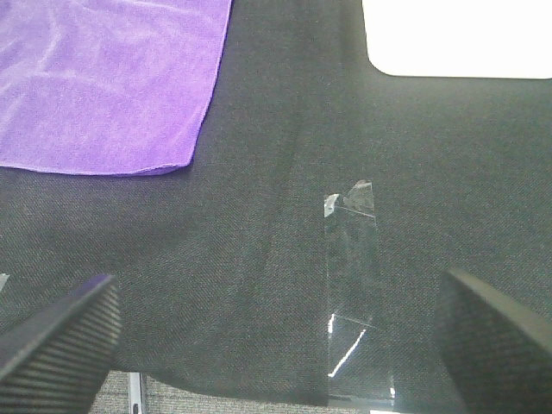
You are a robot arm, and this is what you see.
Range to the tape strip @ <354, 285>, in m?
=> 0.338m.
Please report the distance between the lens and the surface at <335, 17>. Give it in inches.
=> 20.6in.
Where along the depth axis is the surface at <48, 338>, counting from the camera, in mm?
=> 86mm.
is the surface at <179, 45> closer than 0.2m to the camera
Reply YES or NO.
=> NO.
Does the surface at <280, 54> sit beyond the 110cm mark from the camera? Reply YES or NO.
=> NO.
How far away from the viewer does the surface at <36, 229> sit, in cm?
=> 37.5cm.
